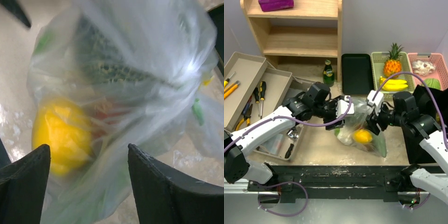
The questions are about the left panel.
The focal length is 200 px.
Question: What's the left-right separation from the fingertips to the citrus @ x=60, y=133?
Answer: left 2.8 cm

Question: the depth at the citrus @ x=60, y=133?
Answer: 19.9 cm

